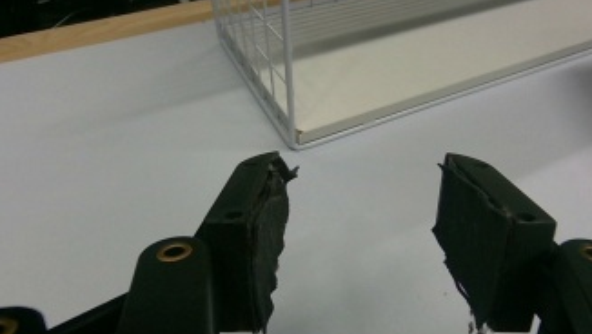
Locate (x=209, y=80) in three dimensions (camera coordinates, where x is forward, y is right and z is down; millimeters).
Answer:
(317, -67, -68)

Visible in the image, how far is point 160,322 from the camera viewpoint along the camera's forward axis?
0.190ft

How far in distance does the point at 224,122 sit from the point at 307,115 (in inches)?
2.42

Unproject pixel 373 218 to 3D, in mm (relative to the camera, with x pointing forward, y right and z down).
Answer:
(215, 43, 29)

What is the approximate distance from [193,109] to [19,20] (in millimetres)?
1444

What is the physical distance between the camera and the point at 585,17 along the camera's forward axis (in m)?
0.343

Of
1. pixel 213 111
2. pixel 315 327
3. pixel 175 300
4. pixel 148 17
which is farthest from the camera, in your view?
pixel 148 17

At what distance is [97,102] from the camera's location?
304mm

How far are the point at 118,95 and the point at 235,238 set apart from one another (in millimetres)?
270

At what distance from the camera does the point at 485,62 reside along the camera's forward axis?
297 millimetres

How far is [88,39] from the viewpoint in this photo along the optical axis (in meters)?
0.399

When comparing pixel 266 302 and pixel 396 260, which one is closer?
pixel 266 302

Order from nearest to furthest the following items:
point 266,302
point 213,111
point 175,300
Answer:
point 175,300
point 266,302
point 213,111

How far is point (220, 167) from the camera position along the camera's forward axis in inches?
9.82

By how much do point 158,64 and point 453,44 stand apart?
24.3 centimetres

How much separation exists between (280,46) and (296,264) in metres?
0.190

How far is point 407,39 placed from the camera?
322 mm

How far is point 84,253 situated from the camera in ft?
0.693

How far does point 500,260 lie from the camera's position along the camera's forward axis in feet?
0.243

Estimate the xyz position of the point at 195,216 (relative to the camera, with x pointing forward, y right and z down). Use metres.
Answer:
(0.224, -0.056, 0.028)

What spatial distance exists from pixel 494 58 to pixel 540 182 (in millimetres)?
119

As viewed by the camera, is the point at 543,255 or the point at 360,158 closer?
the point at 543,255

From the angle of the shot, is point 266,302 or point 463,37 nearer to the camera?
point 266,302
